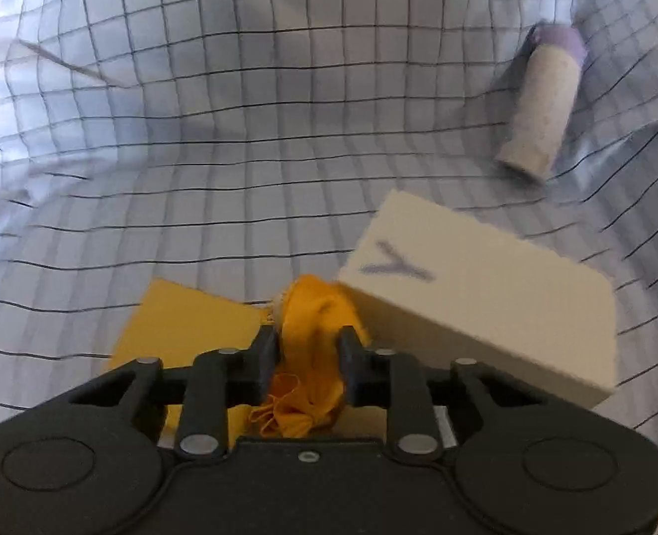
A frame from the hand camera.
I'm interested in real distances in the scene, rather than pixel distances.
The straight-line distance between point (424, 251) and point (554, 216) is 20 cm.
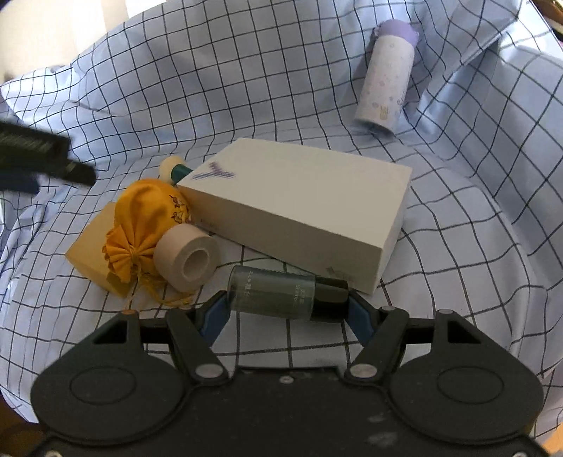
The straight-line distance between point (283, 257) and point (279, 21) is 36 cm.
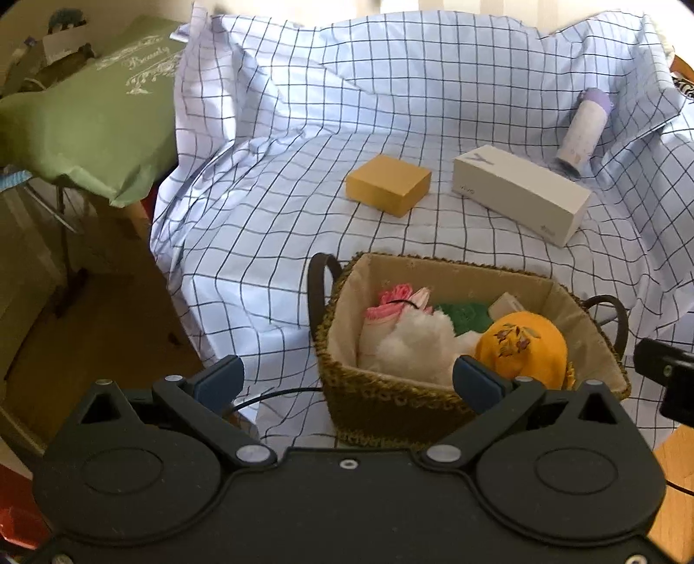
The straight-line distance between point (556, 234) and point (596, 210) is 15 cm.
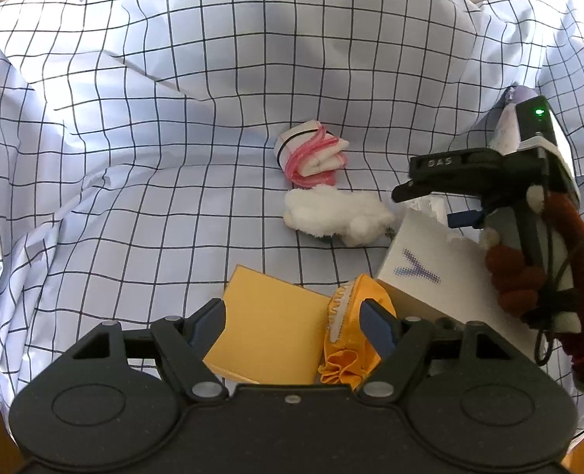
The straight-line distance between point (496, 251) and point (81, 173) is 44 cm.
